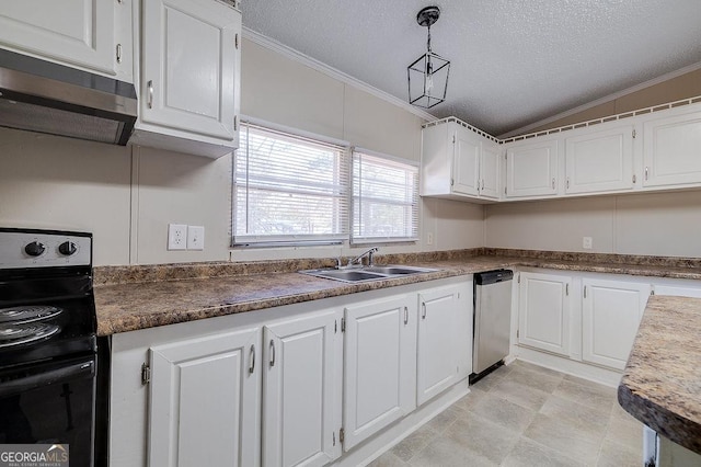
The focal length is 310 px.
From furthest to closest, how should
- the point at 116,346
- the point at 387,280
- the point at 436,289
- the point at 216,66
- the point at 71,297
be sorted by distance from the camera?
the point at 436,289 → the point at 387,280 → the point at 216,66 → the point at 71,297 → the point at 116,346

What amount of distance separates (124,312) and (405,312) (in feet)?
4.38

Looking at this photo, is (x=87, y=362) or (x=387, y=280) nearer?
(x=87, y=362)

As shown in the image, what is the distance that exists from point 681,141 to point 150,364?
11.8 feet

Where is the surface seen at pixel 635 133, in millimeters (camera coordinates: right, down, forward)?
(2329, -818, 2568)

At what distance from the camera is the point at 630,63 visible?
2451 mm

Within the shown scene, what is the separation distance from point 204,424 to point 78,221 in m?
1.01

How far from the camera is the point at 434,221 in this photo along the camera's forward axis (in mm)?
3117

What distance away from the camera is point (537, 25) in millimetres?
2000

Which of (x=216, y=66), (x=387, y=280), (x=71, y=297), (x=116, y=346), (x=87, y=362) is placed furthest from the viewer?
(x=387, y=280)

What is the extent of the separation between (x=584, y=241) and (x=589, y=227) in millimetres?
145

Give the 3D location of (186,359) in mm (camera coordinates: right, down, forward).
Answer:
(-540, 413, 1037)

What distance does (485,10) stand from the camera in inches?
71.7

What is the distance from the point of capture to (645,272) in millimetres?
2283

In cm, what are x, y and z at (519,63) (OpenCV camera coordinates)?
(127, -128, 236)

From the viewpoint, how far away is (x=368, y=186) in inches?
99.5

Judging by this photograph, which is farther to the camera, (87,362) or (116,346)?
(116,346)

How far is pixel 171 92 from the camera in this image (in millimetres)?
1279

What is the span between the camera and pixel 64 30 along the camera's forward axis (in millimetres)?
1033

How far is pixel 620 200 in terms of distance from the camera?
9.45 feet

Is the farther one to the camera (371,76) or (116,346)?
(371,76)

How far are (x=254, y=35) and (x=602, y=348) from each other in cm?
338

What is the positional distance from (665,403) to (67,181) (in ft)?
6.31
